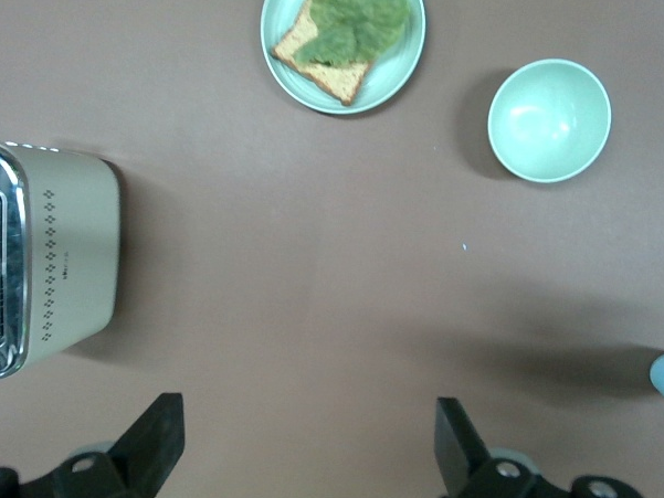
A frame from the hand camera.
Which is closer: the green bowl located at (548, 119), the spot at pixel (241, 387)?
the green bowl located at (548, 119)
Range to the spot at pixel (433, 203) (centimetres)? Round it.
56 centimetres
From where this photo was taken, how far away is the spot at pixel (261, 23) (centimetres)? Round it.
52 centimetres
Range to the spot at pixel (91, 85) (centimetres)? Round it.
58 centimetres
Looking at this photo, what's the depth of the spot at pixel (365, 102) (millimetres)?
540 millimetres
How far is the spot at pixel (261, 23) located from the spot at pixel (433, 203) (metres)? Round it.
0.31 metres
